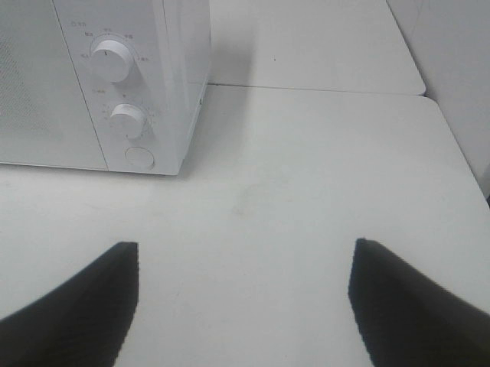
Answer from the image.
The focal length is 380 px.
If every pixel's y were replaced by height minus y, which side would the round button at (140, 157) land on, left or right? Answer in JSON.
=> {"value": "left"}
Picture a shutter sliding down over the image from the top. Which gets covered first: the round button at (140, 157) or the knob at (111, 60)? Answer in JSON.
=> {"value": "the knob"}
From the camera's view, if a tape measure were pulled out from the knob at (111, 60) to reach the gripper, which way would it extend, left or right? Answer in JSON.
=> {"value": "right"}
